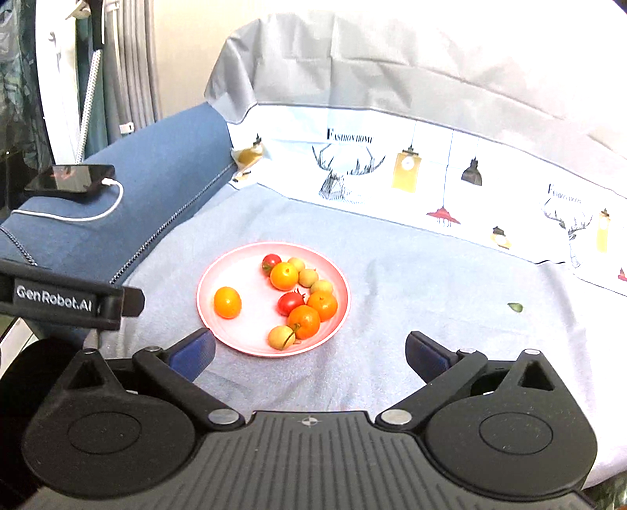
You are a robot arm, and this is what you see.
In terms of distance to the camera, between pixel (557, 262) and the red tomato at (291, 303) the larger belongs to pixel (557, 262).
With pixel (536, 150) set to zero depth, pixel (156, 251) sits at -13 centimeters.
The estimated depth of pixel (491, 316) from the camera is 39 centimeters.
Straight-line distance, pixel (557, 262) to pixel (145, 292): 76 centimeters.
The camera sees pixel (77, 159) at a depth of 59 centimeters.
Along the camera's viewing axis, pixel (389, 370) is 32 centimeters out.
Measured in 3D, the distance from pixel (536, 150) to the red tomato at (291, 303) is 71 centimeters.
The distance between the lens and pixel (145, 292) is 37 centimeters.
